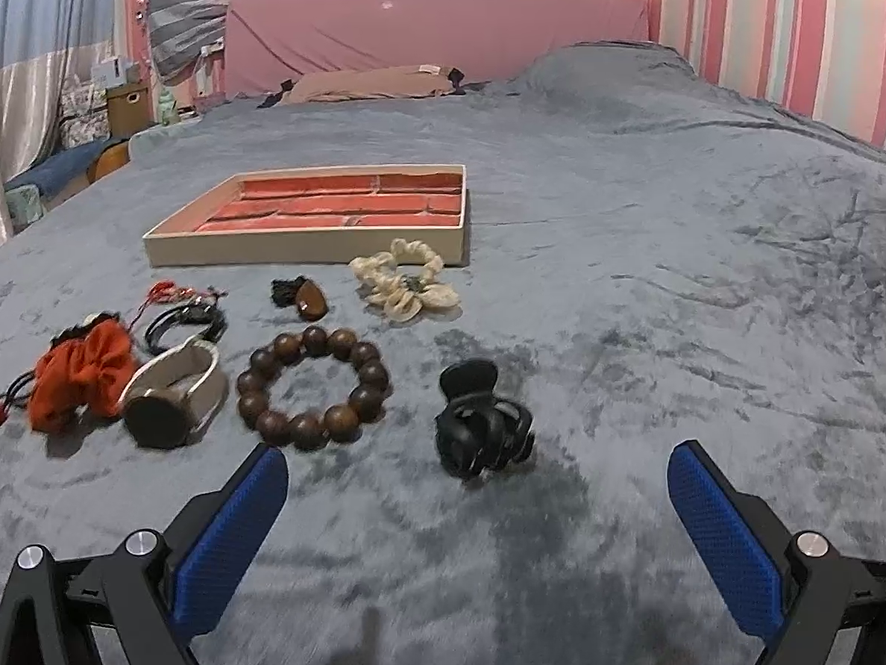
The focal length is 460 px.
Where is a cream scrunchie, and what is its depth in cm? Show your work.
Pixel: (400, 295)
Opposite edges: (366, 300), (442, 264)
Size in pixels = sqrt((442 - 366)^2 + (300 - 264)^2) = 84 px
Real size ≈ 6.3 cm
Distance from the camera = focal length * real size / size in pixels = 460 * 6.3 / 84 = 34.5 cm
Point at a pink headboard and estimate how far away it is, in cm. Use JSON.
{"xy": [479, 26], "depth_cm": 174.3}
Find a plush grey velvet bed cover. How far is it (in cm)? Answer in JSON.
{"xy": [690, 261], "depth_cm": 41.8}
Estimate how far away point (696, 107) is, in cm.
77.4
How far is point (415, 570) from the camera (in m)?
0.170
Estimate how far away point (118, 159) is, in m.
1.527
